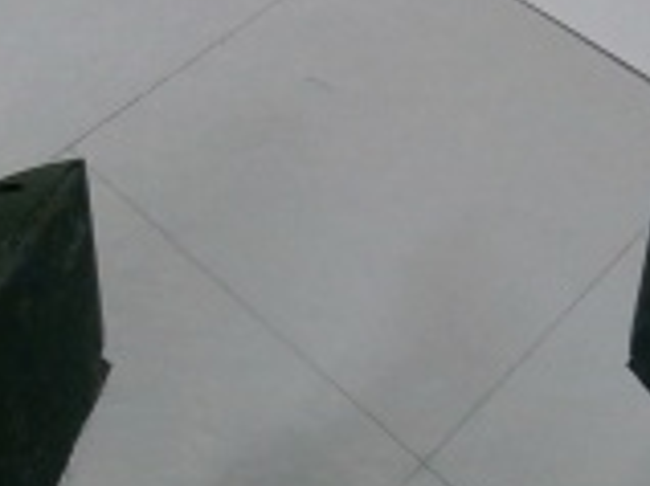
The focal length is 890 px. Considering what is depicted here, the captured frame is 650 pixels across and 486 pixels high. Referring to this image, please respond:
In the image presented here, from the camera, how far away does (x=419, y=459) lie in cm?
14.0

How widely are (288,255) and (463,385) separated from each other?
0.04m

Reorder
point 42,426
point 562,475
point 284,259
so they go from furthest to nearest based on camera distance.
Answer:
point 284,259 > point 562,475 > point 42,426

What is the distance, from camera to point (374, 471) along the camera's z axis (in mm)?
139

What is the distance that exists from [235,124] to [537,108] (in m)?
0.06

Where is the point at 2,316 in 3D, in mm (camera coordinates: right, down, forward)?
(-30, 7, 81)

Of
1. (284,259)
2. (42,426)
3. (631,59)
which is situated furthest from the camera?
(631,59)

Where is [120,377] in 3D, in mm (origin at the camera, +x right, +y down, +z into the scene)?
(-34, 23, 148)

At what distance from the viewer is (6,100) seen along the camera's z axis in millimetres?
182

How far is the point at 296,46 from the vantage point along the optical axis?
0.629ft

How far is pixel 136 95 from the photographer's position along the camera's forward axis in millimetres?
183

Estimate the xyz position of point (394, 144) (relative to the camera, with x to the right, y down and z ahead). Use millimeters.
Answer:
(14, -19, 177)

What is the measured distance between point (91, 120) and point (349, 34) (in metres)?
0.06

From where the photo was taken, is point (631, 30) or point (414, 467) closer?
point (414, 467)

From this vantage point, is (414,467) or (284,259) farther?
(284,259)

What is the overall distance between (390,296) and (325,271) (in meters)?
0.01

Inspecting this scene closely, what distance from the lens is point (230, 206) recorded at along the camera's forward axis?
0.17 meters

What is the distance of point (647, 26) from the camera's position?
7.70 inches

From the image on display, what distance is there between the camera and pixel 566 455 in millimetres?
141

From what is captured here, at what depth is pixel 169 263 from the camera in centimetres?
16.1

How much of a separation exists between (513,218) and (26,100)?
100mm

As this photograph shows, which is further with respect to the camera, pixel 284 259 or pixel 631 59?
pixel 631 59
